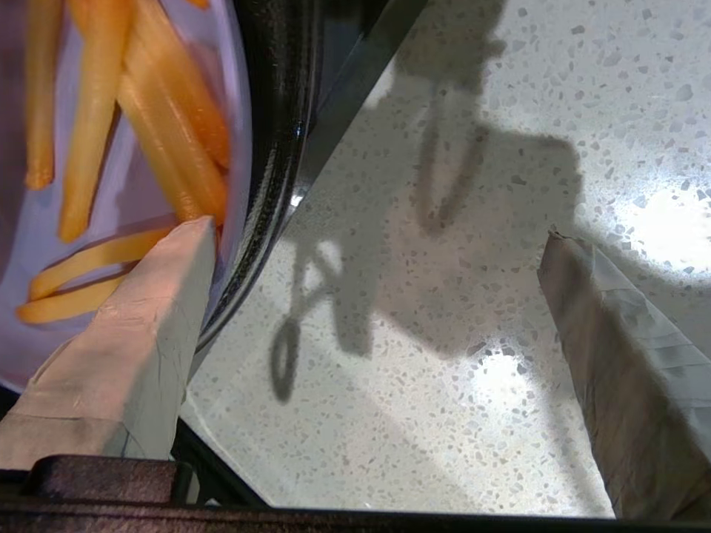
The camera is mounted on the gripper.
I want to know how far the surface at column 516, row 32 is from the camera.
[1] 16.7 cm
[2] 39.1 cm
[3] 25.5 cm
[1]
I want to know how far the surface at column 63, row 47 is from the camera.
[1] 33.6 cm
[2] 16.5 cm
[2]
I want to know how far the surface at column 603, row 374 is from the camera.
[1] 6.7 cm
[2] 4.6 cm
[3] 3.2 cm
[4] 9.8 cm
[4]
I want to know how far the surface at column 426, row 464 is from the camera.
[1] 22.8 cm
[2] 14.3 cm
[1]
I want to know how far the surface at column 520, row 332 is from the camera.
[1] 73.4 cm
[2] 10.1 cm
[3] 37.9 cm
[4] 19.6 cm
[4]
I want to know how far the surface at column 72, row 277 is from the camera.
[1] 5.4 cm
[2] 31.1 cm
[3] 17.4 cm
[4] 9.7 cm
[3]
